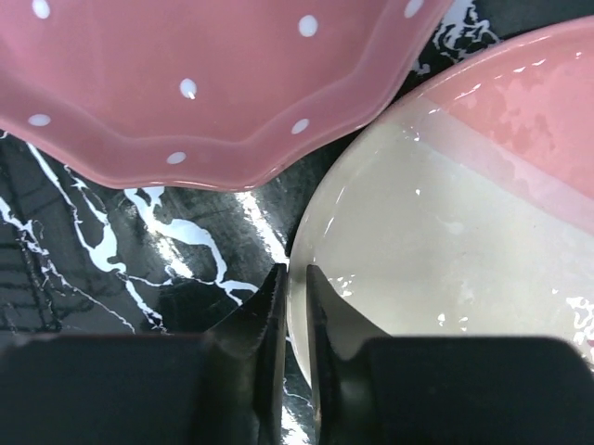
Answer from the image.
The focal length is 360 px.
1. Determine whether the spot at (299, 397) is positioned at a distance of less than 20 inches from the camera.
yes
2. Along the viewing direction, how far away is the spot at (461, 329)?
6.1 inches
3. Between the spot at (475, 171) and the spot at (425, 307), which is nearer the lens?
the spot at (475, 171)
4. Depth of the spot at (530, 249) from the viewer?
5.4 inches
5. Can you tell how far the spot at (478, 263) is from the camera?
5.6 inches
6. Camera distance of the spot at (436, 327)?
6.2 inches
